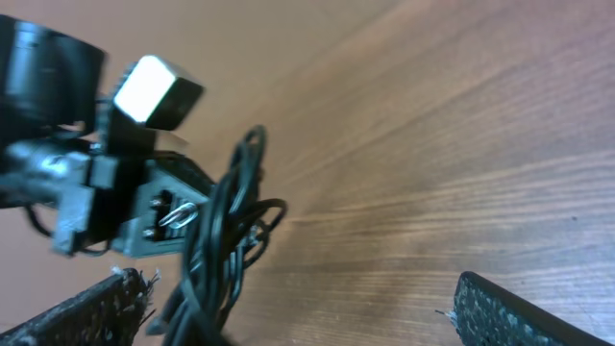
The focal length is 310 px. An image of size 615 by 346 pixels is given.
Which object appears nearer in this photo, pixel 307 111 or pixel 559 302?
pixel 559 302

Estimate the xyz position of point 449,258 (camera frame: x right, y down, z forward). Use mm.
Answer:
(130, 78, 281)

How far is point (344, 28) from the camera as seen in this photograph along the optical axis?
23.59 inches

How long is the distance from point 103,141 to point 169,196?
0.054 metres

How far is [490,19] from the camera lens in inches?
14.65

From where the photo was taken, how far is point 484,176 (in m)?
0.291

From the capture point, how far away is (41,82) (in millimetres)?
211

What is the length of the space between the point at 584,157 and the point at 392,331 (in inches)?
8.48

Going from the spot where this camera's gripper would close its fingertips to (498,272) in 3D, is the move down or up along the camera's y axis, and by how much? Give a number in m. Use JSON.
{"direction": "down", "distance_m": 0.046}

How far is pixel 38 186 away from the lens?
20.7cm

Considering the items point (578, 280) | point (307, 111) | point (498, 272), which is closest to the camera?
point (578, 280)

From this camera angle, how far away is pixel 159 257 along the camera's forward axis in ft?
2.573

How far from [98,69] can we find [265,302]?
0.337 m

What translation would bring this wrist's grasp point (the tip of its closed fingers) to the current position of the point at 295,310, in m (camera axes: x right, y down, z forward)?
(-0.012, 0.136, 0.287)

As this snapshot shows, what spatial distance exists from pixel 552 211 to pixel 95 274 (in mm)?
988

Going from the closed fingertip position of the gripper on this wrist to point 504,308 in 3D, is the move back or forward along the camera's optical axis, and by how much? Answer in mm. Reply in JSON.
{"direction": "back", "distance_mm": 23}

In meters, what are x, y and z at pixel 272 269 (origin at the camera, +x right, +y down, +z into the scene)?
(-0.047, 0.141, 0.449)

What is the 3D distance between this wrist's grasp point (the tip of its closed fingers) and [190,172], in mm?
154

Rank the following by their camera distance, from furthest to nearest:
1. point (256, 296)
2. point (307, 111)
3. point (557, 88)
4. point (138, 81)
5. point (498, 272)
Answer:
point (307, 111)
point (256, 296)
point (557, 88)
point (498, 272)
point (138, 81)

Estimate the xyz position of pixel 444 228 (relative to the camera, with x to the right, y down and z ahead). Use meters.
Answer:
(0.133, 0.054, 0.296)

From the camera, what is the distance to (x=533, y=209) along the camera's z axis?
0.251m

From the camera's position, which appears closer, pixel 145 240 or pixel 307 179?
pixel 145 240

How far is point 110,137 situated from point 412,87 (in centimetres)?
35.5

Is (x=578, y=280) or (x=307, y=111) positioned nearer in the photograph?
(x=578, y=280)

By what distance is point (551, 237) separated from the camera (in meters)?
0.234

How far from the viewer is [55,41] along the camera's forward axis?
0.695 ft

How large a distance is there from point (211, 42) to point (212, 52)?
0.025 meters
